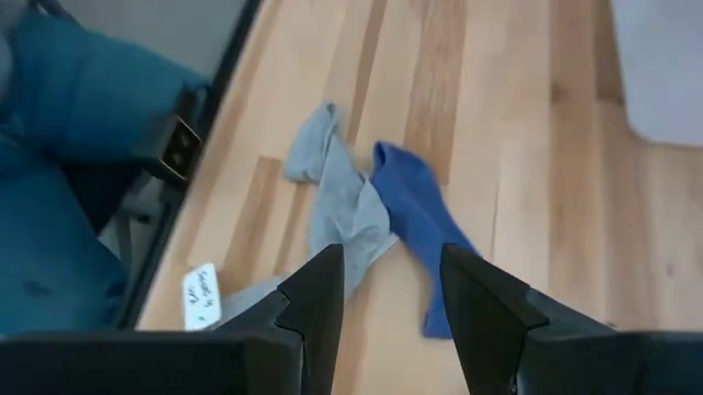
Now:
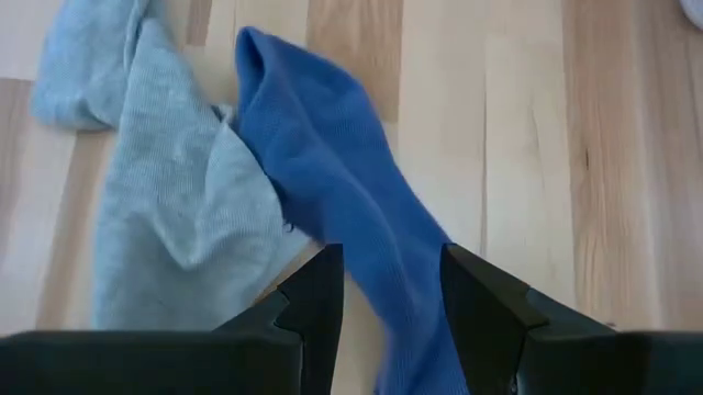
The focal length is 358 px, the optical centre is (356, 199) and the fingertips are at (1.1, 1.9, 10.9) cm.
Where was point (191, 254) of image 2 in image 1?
[350, 233]
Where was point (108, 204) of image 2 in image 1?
[316, 212]
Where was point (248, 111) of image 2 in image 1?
[377, 176]
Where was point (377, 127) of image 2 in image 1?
[436, 187]
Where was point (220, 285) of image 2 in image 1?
[358, 251]
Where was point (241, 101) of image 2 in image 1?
[374, 172]
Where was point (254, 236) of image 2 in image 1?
[376, 228]
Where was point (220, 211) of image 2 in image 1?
[362, 218]
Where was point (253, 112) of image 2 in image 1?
[379, 177]
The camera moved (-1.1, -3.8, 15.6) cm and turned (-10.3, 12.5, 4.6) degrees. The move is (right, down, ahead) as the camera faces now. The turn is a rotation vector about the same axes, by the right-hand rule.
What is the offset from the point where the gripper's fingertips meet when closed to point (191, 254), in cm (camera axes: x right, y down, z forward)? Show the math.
Match in image 1: (350, 233)
Lens distortion: small
With the camera's turn undone = (350, 233) rotated by (10.3, -12.5, -4.6) degrees = (270, 172)
Shift in y = 172 - 254 = -82 px
Pixels from centre = 172 - 199 = -27 px
Depth = (focal length × move down - pixels from centre × move ahead) / shift = (358 × (-3.8) - (-27) × 15.6) / (-82) = (-1360.4 - (-421.2)) / (-82) = -939.2 / (-82) = 11.5 cm
Right of the camera = (x - centre x) × depth / focal length = (191 - 356) × 11.5 / 358 = -5.3 cm
Down from the camera = (y - centre y) × depth / focal length = (254 - 199) × 11.5 / 358 = 1.8 cm
From the fingertips = (right, down, depth) - fingertips = (-5.3, 1.8, 11.5) - (1.1, 1.9, 10.9) = (-6.4, -0.1, 0.6) cm
Between the fingers? no
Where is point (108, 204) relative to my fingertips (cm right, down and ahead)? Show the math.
Match in image 1: (316, 212)
Lens distortion: small
With the camera's turn undone = (316, 212) rotated by (10.3, -12.5, -4.6) degrees = (231, 153)
Shift in x = 231 - 108 = 123 px
Pixels from centre = 231 - 356 = -125 px
Depth = (focal length × move right - pixels from centre × move ahead) / shift = (358 × (-1.1) - (-125) × 15.6) / 123 = (-393.8 - (-1950)) / 123 = 1556.2 / 123 = 12.7 cm
Right of the camera = (x - centre x) × depth / focal length = (108 - 356) × 12.7 / 358 = -8.8 cm
Down from the camera = (y - centre y) × depth / focal length = (204 - 199) × 12.7 / 358 = 0.2 cm
From the fingertips = (right, down, depth) - fingertips = (-8.8, 0.2, 12.7) - (1.1, 1.9, 10.9) = (-9.9, -1.7, 1.8) cm
Between the fingers? no
